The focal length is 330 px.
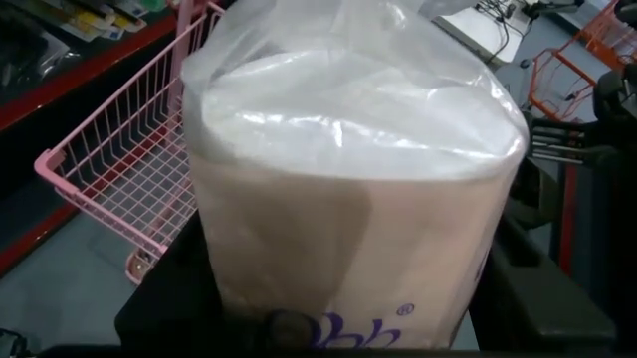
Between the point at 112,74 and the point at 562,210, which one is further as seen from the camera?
the point at 562,210

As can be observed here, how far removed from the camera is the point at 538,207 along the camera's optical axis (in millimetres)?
1670

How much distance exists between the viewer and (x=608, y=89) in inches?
47.06

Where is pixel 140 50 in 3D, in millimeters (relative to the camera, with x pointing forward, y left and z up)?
(951, 510, 393)

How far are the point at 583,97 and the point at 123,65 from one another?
3.10 m

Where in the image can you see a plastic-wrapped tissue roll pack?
(347, 149)

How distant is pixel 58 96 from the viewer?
805 mm

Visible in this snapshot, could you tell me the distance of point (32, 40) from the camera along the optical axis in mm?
768

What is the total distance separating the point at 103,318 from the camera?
1.05 metres

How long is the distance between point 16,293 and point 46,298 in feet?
0.26

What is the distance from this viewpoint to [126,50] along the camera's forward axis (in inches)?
35.79

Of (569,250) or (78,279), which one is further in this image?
(569,250)

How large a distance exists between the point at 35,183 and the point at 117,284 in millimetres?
417

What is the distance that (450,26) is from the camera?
42.51 inches

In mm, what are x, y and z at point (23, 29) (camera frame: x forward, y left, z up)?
(775, 694, 371)

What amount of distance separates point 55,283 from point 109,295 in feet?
0.53

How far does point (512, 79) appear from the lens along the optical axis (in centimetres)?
235.2

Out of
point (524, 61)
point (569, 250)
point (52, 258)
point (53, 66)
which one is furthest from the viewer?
point (524, 61)
